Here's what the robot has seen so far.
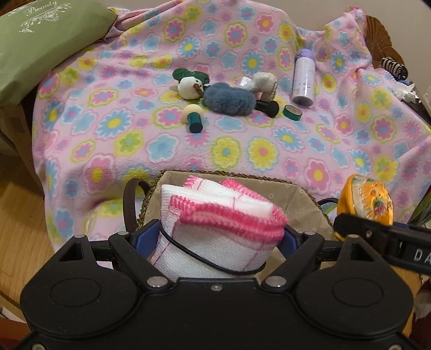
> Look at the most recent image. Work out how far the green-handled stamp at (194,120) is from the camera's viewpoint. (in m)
Approx. 0.320 meters
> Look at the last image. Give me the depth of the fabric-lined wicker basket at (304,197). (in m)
Approx. 0.296 meters
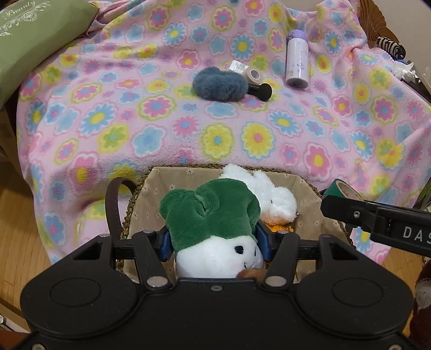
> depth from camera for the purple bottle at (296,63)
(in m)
Approx. 0.438 meters
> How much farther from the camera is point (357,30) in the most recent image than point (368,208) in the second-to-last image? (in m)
0.237 meters
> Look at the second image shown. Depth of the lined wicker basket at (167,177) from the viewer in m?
Approx. 0.266 meters
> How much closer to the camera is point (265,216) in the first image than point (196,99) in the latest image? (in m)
0.255 meters
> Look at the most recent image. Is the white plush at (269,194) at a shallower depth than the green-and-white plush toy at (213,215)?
No
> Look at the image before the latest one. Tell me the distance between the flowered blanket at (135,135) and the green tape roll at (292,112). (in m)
Approx. 0.352 meters
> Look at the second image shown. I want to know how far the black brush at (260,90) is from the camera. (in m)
Approx. 0.384 meters
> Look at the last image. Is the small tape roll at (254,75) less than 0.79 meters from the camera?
Yes
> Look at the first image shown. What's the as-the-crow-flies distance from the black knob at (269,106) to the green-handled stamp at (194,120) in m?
Approx. 0.193 meters
